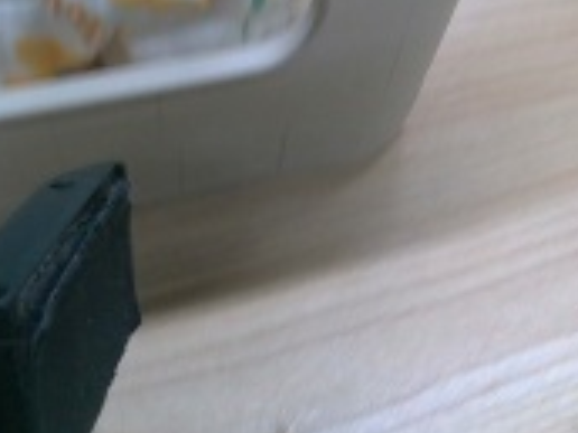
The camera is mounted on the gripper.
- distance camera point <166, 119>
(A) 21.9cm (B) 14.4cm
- (B)
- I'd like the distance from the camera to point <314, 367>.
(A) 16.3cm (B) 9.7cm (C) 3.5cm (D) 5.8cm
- (A)
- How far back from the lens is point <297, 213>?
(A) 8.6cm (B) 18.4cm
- (B)
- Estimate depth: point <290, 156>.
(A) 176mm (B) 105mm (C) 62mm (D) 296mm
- (A)
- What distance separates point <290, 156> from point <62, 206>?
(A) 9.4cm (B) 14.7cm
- (A)
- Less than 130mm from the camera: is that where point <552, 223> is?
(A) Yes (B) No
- (B)
